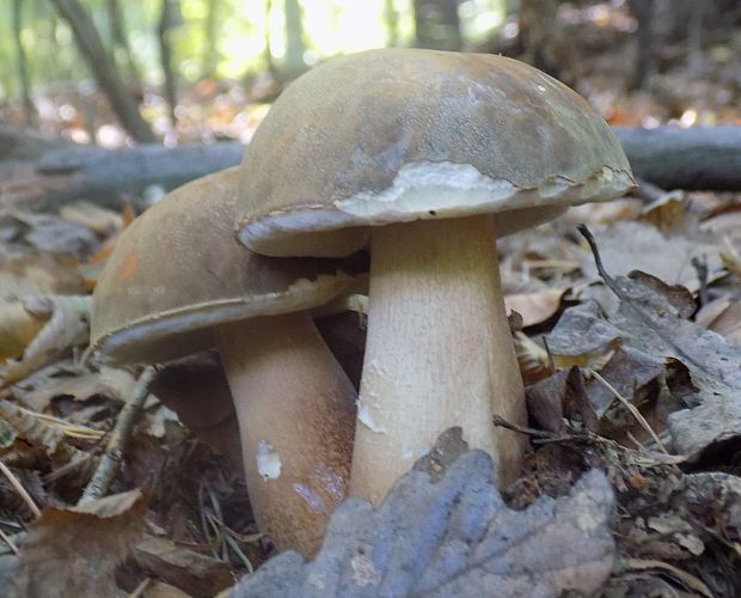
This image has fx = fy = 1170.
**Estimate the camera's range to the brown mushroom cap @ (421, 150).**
Maybe 0.257m.

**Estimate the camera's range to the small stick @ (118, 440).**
Maybe 0.346m.

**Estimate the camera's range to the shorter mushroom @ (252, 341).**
Maybe 0.328m.

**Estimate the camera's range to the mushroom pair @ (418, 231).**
Maybe 0.289m.

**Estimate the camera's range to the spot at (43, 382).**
Maybe 0.405m.

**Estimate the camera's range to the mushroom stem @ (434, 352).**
Maybe 0.292m.

